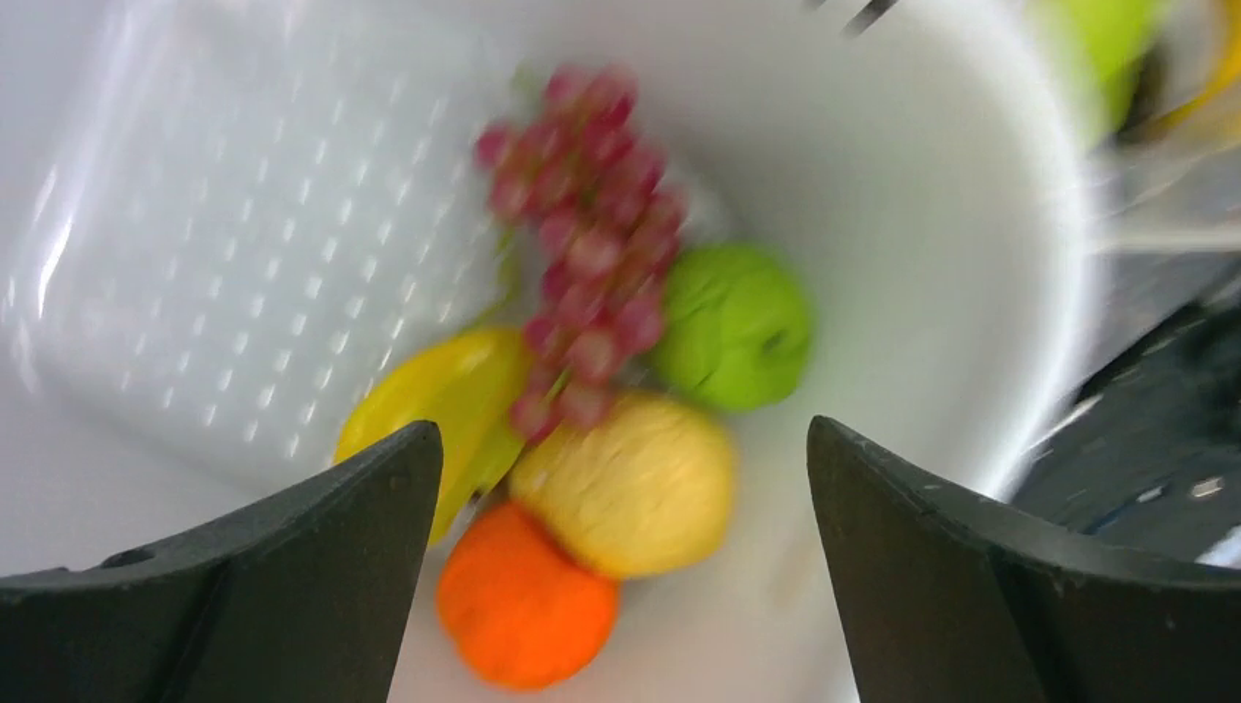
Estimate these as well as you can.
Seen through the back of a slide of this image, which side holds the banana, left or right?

Right

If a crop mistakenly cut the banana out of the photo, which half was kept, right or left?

Right

